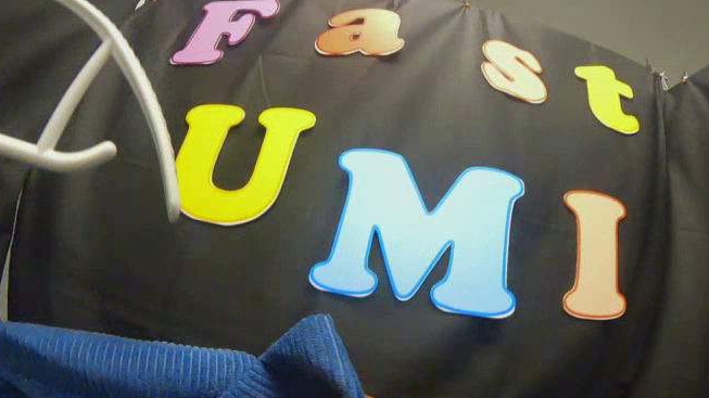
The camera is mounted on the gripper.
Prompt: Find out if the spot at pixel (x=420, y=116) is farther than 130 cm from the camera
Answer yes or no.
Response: No

